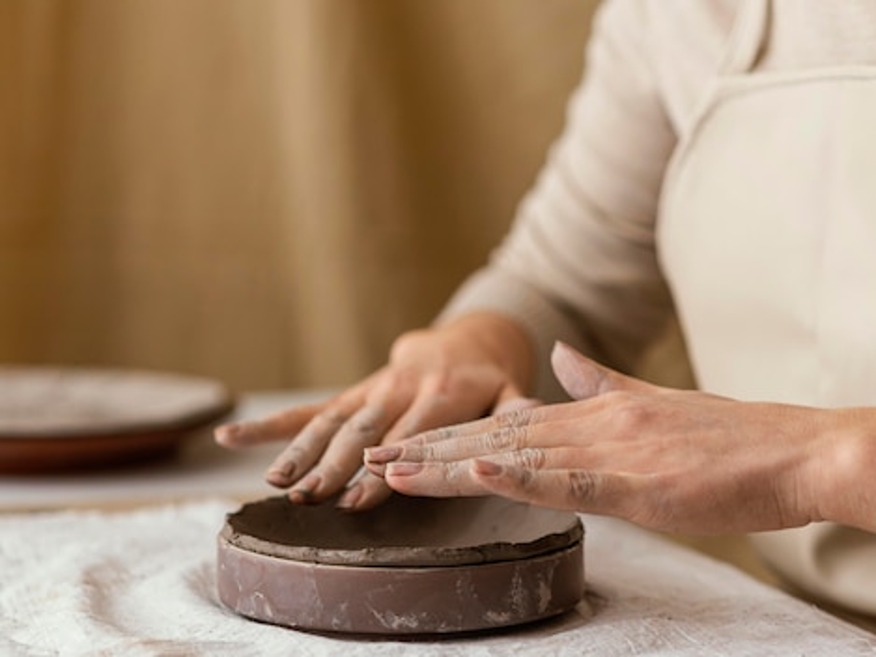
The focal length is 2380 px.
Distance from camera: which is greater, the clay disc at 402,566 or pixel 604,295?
It would be pixel 604,295.
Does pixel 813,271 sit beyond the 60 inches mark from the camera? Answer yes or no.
no
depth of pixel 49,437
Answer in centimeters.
It's about 131.8 centimeters away.
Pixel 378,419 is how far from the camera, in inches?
The camera is 44.1 inches from pixel 378,419.
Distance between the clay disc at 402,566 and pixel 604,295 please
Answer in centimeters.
My estimate is 47.1 centimeters.
